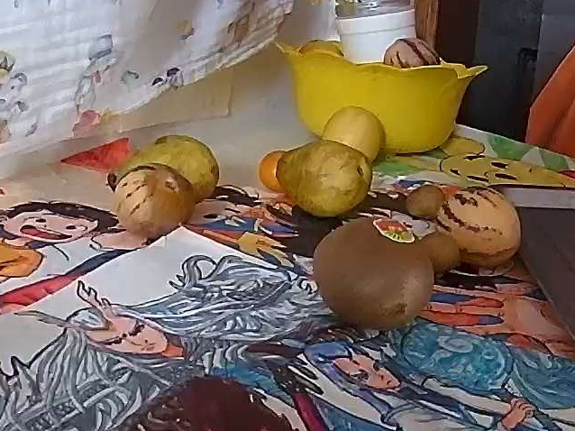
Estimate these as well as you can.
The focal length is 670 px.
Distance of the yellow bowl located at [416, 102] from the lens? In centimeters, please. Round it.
60 cm
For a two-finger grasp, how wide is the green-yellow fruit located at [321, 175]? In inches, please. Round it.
3 in
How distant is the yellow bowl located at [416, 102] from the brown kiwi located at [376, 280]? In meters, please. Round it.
0.37 m
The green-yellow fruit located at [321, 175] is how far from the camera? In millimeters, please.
446 mm
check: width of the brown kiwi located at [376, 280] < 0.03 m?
no
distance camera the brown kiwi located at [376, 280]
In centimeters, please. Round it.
30 cm
